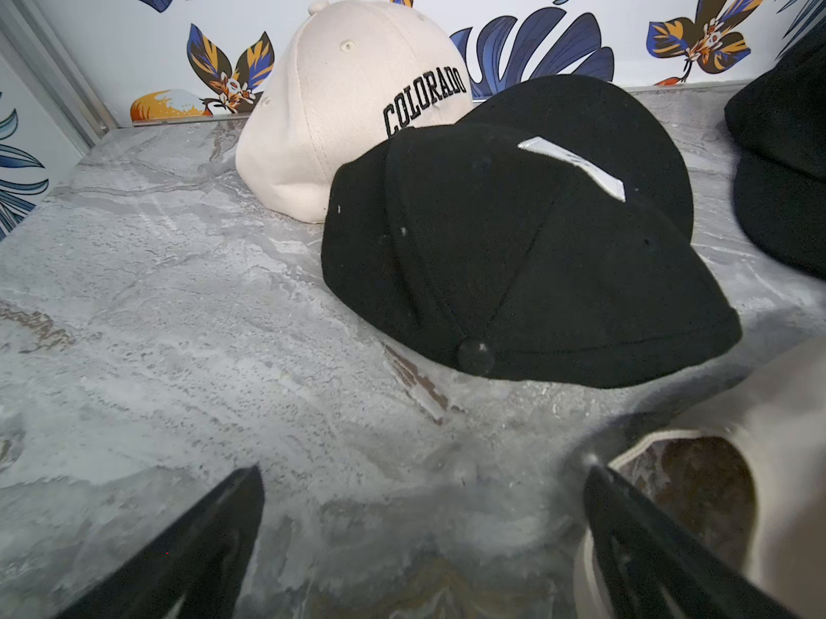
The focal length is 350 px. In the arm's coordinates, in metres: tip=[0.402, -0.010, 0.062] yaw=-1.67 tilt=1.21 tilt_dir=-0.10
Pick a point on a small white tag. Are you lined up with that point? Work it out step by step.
Small white tag: at (537, 145)
Spot straight below the gripper: (427, 530)
Error right in the image ≈ 0.050 m
Error up in the image ≈ 0.120 m
Image right, in the arm's axes = (cos(yaw), sin(yaw)) = (cos(-1.67), sin(-1.67)) = (-0.099, -0.995)
Image up, in the arm's axes = (-sin(yaw), cos(yaw)) = (0.995, -0.099)
Move = error right * image right + error up * image up = 0.050 * (-0.099, -0.995) + 0.120 * (0.995, -0.099) = (0.114, -0.062) m
Target = tip + move = (0.402, -0.010) + (0.114, -0.062) = (0.516, -0.072) m
Length of the move = sqrt(0.114^2 + (-0.062)^2) = 0.130 m
Lined up (within 0.02 m)? 0.130 >= 0.02, so no
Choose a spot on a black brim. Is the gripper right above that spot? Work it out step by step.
Black brim: at (781, 222)
Spot straight below the gripper: (427, 530)
Error right in the image ≈ 0.236 m
Error up in the image ≈ 0.158 m
Image right, in the arm's axes = (cos(yaw), sin(yaw)) = (cos(-1.67), sin(-1.67)) = (-0.099, -0.995)
Image up, in the arm's axes = (-sin(yaw), cos(yaw)) = (0.995, -0.099)
Move = error right * image right + error up * image up = 0.236 * (-0.099, -0.995) + 0.158 * (0.995, -0.099) = (0.134, -0.250) m
Target = tip + move = (0.402, -0.010) + (0.134, -0.250) = (0.536, -0.260) m
Length of the move = sqrt(0.134^2 + (-0.250)^2) = 0.284 m
Lined up (within 0.02 m)? 0.284 >= 0.02, so no
